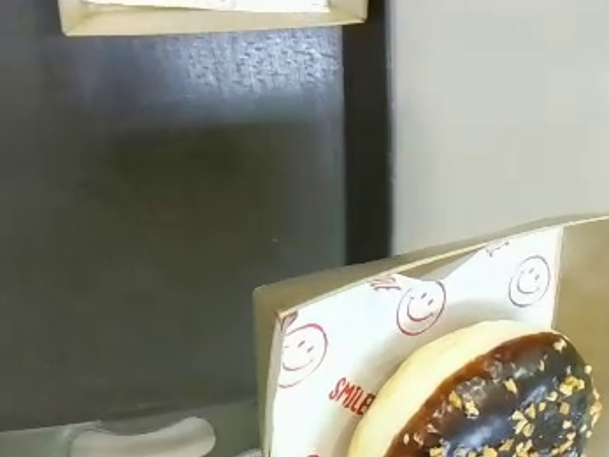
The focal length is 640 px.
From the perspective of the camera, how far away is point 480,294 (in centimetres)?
17.8

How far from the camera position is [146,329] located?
0.333 meters

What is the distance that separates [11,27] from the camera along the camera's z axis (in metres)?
0.269

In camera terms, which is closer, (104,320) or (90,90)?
(90,90)

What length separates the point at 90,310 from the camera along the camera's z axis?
32.2 centimetres

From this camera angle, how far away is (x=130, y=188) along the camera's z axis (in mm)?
308

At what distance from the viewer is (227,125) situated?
1.020ft

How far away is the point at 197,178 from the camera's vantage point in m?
0.315

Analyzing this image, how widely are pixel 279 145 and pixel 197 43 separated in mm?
66

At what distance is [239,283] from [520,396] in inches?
7.90

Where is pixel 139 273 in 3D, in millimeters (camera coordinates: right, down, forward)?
(-86, 22, 322)

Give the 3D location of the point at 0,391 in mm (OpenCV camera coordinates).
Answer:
(-172, 88, 322)

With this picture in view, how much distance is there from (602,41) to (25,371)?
0.392 m

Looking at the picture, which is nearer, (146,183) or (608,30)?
(146,183)

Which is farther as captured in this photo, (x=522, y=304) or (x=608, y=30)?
(x=608, y=30)

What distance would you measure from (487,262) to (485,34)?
0.673ft

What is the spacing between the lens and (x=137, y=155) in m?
0.304
